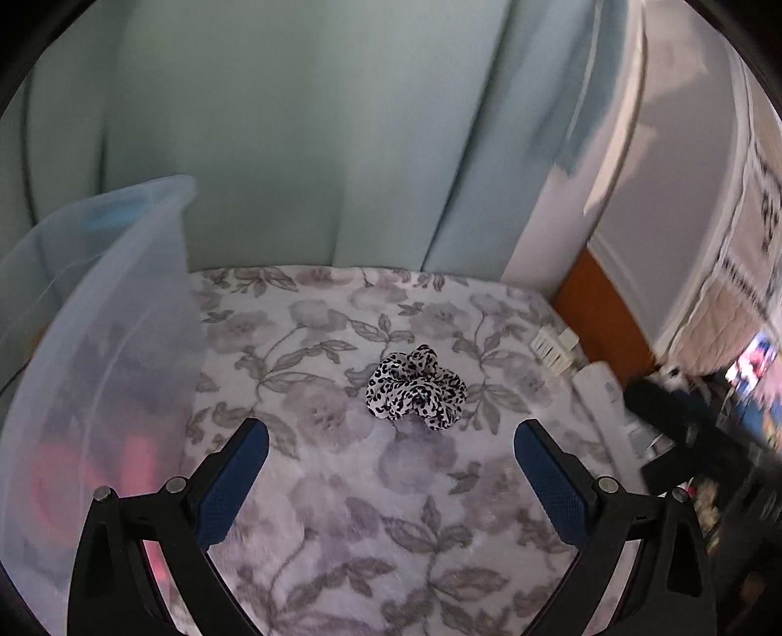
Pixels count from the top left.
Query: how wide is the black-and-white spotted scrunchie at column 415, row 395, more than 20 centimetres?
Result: no
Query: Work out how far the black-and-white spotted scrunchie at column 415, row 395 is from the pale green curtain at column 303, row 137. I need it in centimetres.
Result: roughly 23.9 centimetres
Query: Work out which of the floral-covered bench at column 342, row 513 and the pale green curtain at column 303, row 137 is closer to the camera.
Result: the floral-covered bench
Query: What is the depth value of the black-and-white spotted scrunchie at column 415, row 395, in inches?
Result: roughly 8.3 inches
